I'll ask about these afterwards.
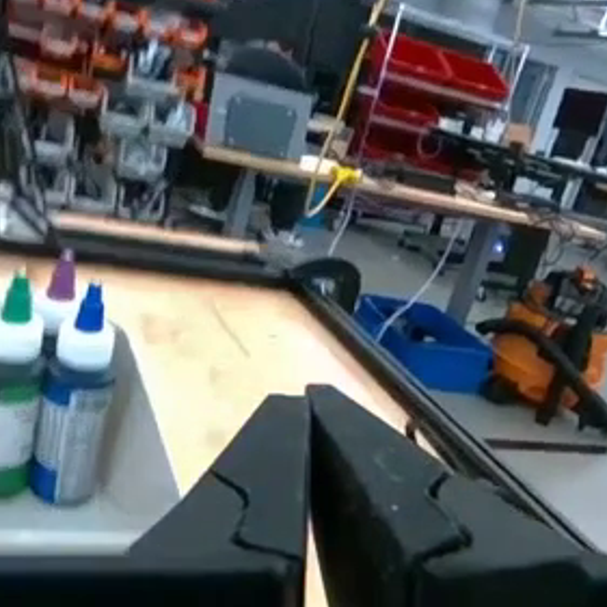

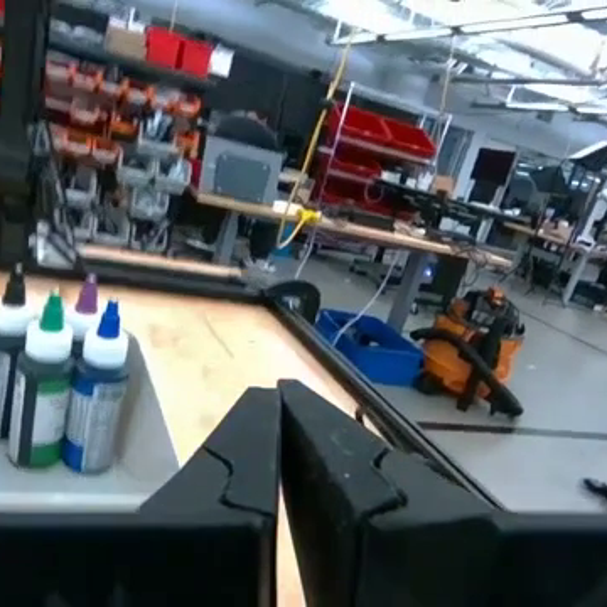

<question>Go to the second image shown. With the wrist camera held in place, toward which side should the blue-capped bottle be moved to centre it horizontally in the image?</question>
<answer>Right</answer>
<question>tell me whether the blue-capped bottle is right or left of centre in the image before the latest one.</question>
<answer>Left</answer>
